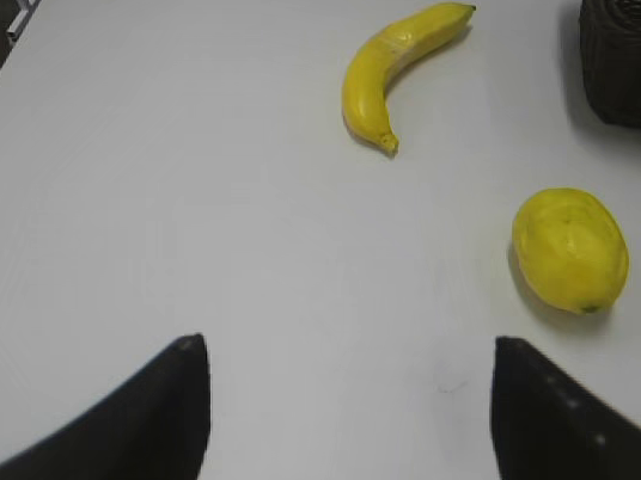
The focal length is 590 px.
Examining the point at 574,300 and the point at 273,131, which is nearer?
the point at 574,300

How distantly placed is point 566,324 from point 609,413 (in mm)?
331

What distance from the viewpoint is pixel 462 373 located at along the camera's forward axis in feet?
1.256

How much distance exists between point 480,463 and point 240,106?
0.344m

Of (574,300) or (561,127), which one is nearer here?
(574,300)

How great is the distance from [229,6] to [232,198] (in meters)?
0.258

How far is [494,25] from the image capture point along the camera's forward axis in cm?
59.0

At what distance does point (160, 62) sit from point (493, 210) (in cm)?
33.3

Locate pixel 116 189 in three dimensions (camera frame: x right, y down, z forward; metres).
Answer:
(-0.159, -0.040, 0.465)

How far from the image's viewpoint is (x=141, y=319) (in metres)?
0.402

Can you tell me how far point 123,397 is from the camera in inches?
3.67

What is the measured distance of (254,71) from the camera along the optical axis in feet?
1.794

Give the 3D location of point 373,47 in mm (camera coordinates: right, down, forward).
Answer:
(45, -163, 491)

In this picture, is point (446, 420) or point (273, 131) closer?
point (446, 420)

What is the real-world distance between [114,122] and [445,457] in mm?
371

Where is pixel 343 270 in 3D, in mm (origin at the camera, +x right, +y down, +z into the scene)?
(17, 22, 430)

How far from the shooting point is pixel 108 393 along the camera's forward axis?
36.7 centimetres

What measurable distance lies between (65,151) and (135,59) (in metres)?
0.125

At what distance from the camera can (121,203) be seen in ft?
1.498

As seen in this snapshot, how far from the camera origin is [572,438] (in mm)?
83

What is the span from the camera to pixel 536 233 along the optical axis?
36.1 centimetres
